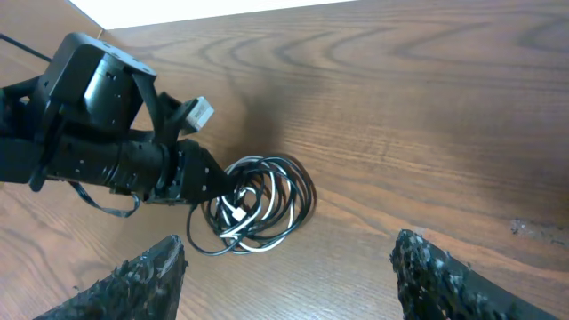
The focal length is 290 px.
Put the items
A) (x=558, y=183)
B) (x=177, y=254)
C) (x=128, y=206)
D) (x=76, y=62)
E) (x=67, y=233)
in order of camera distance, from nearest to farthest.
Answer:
(x=177, y=254) < (x=76, y=62) < (x=558, y=183) < (x=128, y=206) < (x=67, y=233)

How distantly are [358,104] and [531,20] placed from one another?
212 mm

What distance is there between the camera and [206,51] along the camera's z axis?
594 millimetres

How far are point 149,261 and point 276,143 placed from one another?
348 mm

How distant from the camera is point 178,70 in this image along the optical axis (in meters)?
0.61

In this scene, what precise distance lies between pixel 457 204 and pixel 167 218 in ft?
1.30

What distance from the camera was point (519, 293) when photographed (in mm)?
242

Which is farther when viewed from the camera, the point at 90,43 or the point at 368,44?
the point at 368,44

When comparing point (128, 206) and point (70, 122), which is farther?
point (128, 206)

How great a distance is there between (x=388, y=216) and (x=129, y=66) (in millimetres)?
289

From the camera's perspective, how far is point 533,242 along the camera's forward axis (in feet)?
0.82

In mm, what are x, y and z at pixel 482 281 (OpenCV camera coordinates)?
(44, 27, 62)

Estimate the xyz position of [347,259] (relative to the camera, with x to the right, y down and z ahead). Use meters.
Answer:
(0.071, 0.109, 0.313)

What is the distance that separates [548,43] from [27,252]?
918 millimetres

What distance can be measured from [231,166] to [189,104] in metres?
0.11

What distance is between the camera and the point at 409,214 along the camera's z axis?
30.4 centimetres

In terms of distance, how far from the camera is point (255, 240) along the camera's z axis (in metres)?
0.37

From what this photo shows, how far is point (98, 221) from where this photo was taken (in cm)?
52.8

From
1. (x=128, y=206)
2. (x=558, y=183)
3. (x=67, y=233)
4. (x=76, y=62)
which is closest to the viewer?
(x=76, y=62)

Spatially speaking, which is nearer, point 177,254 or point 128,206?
point 177,254

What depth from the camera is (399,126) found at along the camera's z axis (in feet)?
1.14

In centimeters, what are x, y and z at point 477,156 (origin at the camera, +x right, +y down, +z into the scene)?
(20.4, -0.3, 29.8)

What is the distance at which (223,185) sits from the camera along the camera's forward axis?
1.217 feet
